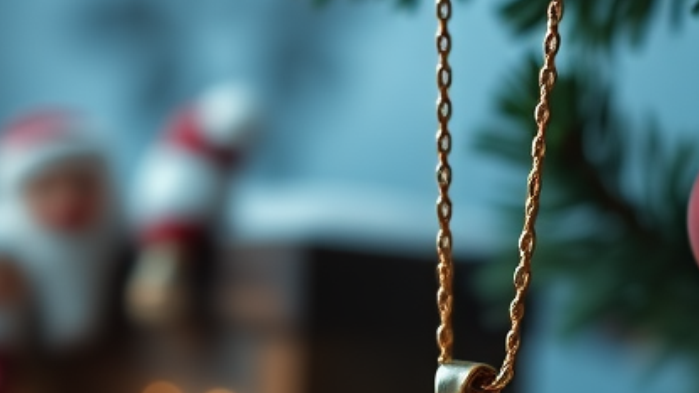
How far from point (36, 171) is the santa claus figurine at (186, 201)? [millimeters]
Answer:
Roughly 36 mm.
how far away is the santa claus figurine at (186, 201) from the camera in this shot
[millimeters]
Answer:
It's roughly 443 mm from the lens.
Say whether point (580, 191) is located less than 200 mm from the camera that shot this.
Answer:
Nope.
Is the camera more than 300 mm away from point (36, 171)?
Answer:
Yep.
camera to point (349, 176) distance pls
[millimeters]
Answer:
The camera is 588 mm from point (349, 176).
